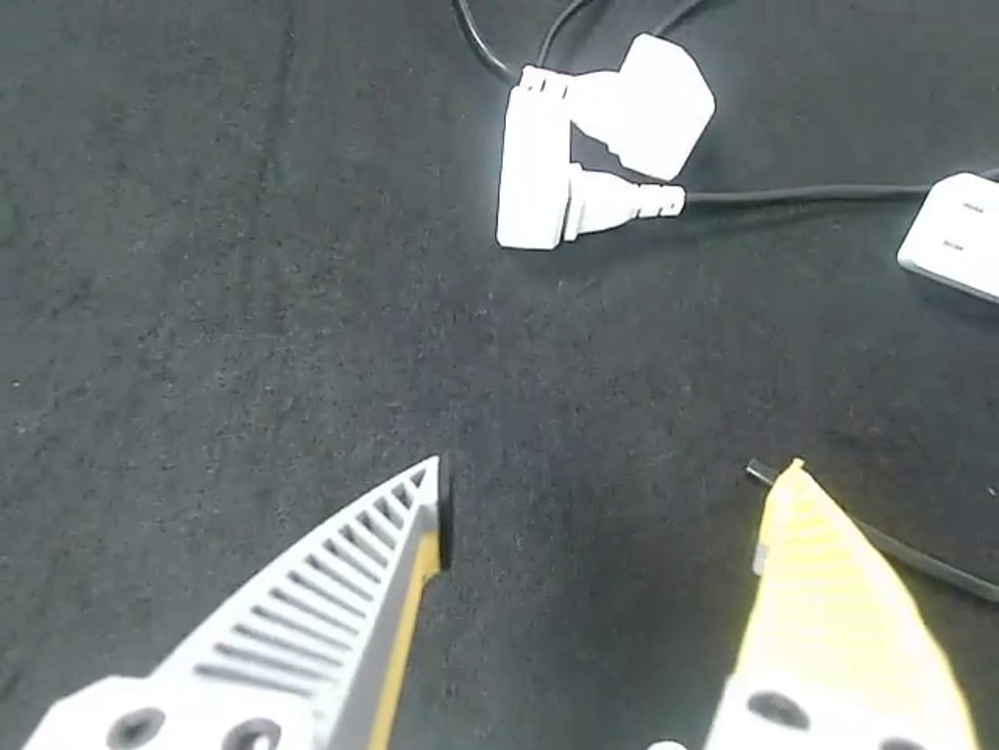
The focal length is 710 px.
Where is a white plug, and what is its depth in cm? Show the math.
Pixel: (948, 246)
Opposite edges: (945, 284), (984, 180)
Size in pixels = sqrt((984 - 945)^2 + (284 - 180)^2) = 111 px
Real size ≈ 3.3 cm
Depth = focal length * real size / size in pixels = 710 * 3.3 / 111 = 21.1 cm
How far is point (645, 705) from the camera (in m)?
0.177
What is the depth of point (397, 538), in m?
0.106
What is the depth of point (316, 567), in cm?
10.1
